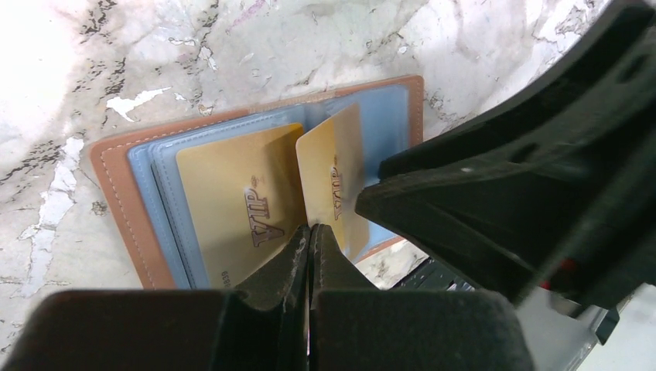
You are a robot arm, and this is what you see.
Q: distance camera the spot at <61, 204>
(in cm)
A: 11.5 centimeters
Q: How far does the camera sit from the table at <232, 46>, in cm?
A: 13.0 centimeters
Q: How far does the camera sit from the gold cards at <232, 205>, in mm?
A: 134 millimeters
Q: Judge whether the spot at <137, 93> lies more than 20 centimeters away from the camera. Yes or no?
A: no
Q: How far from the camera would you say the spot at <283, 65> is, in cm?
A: 14.3 centimeters
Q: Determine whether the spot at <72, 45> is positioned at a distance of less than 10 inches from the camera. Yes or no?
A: yes
